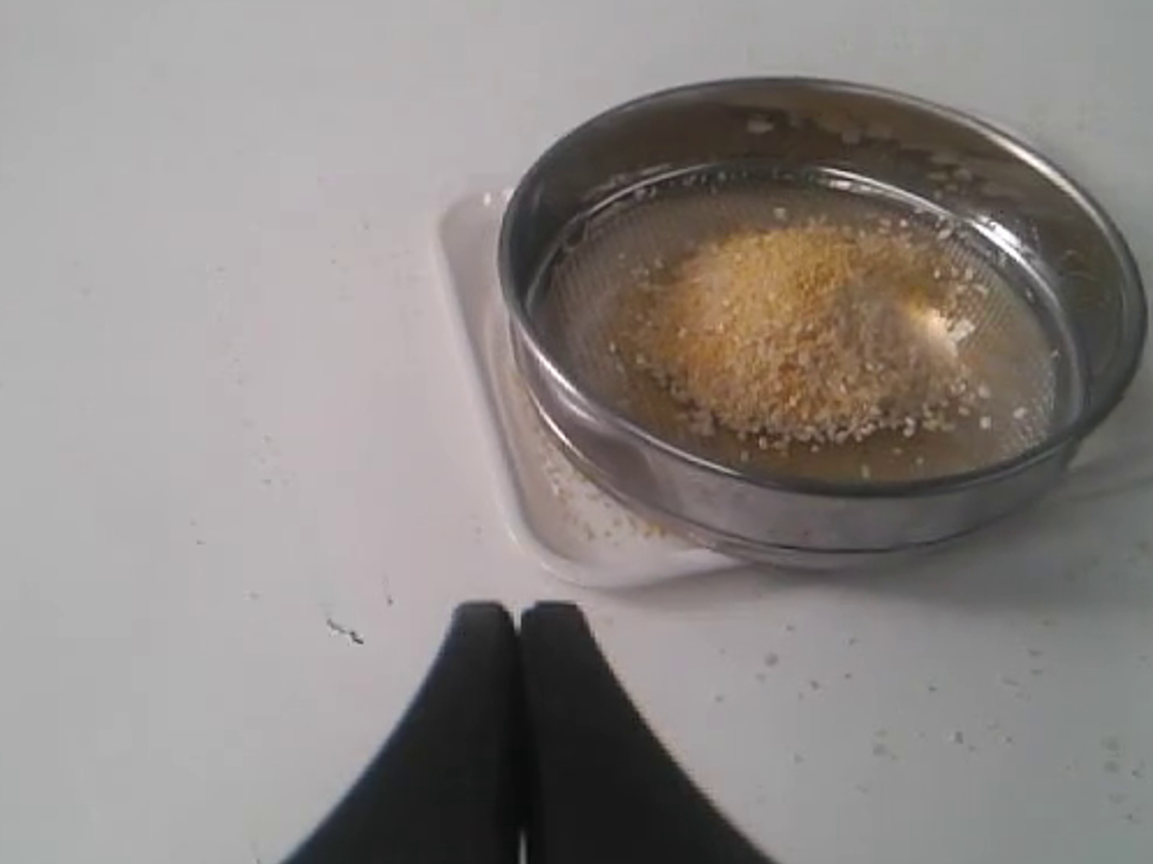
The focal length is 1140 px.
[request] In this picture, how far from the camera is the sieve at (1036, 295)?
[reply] Maybe 41.3 cm.
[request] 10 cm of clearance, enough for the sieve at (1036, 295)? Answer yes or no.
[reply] no
